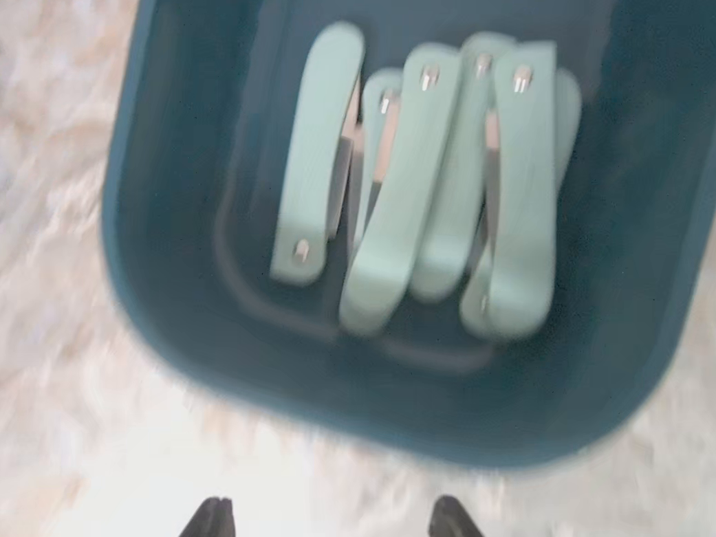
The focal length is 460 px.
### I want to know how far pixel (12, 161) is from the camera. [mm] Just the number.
210

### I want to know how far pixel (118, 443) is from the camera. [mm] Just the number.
211

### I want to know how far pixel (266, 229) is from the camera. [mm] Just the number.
197

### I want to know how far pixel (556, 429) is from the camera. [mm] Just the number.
136

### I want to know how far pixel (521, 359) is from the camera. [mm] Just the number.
179

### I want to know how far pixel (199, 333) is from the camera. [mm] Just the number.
159

